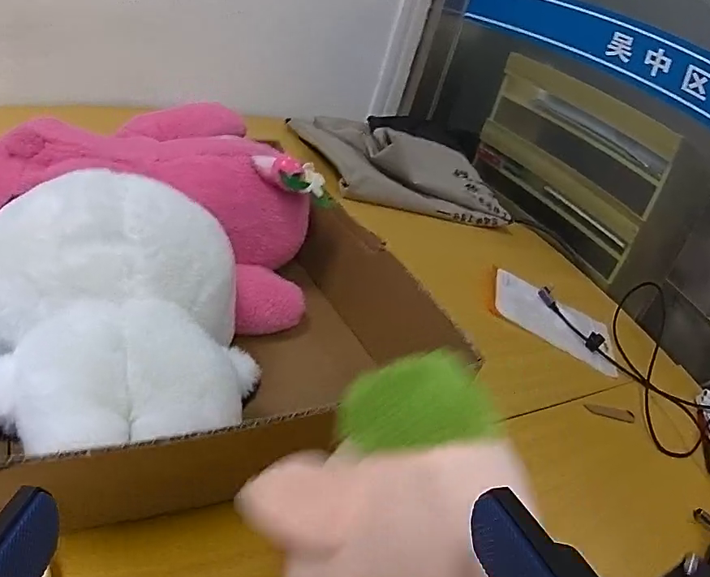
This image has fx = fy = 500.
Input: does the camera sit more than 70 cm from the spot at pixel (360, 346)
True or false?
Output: false
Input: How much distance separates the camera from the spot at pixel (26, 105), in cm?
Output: 67.7
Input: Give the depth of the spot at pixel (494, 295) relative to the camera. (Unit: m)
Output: 0.562
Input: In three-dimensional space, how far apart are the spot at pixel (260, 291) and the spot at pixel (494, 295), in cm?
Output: 31.8
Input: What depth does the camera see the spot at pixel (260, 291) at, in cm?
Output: 33.9
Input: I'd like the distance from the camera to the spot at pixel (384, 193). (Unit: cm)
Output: 67.6
